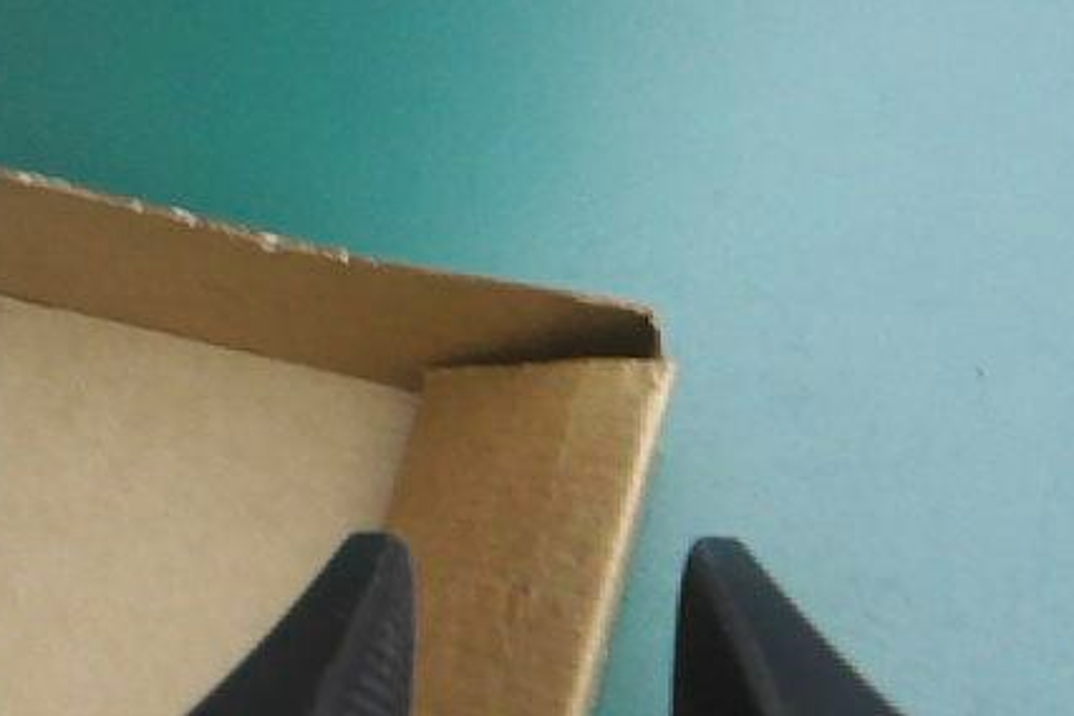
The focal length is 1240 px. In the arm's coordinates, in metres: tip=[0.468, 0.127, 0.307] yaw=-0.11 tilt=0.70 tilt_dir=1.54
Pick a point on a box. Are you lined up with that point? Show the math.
Box: pixel (59, 432)
Going straight down, the gripper lands at: (573, 676)
Error right in the picture ≈ -0.149 m
Error up in the picture ≈ 0.070 m
Picture right, in the arm's axes = (cos(yaw), sin(yaw)) = (cos(-0.11), sin(-0.11)) = (0.994, -0.110)
Picture up, in the arm's axes = (-sin(yaw), cos(yaw)) = (0.110, 0.994)
Move = error right × picture right + error up × picture up = -0.149 × (0.994, -0.110) + 0.070 × (0.110, 0.994) = (-0.140, 0.086) m
Goal = tip + move = (0.468, 0.127) + (-0.140, 0.086) = (0.328, 0.213) m
Length of the move = √((-0.140)² + 0.086²) = 0.164 m
Lined up (within 0.02 m)? 0.164 ≥ 0.02, so no
